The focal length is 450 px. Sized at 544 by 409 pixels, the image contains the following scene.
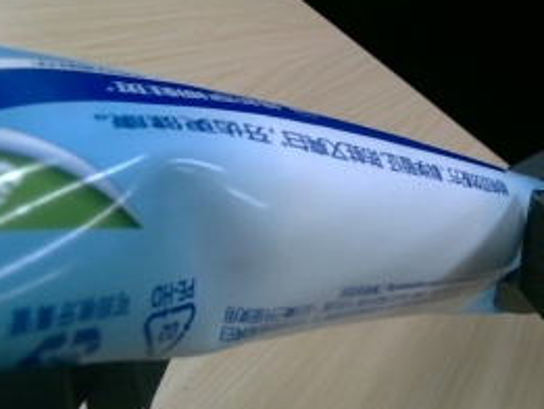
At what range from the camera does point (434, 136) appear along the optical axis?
41.1cm

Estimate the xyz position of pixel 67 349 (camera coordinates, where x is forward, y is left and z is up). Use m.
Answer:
(0.057, 0.024, -0.017)

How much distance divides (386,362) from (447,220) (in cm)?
14.9

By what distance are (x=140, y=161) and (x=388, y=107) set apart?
0.387 metres

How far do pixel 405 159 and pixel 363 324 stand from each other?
0.168 m

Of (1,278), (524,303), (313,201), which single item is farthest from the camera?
(524,303)

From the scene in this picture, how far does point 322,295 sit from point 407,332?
0.175 meters

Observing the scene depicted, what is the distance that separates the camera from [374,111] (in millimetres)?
395

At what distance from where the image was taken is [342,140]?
0.073 metres

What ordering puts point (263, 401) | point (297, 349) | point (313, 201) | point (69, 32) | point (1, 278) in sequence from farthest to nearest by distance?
point (69, 32) → point (297, 349) → point (263, 401) → point (313, 201) → point (1, 278)

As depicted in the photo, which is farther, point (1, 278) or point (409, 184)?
point (409, 184)

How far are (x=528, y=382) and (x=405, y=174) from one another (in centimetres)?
23.1

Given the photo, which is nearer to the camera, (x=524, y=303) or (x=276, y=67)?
(x=524, y=303)

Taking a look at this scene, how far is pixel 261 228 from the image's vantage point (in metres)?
0.071

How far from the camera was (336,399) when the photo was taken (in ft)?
0.647

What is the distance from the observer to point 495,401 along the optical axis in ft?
0.746

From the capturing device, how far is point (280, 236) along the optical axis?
74mm

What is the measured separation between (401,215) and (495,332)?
0.721 feet

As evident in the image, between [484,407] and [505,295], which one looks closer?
[505,295]

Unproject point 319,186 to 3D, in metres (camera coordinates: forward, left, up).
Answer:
(0.077, -0.008, 0.003)

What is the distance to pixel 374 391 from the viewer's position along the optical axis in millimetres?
207

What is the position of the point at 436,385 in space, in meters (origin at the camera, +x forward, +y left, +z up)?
(0.221, -0.083, -0.090)

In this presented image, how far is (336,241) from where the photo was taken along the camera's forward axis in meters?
0.080
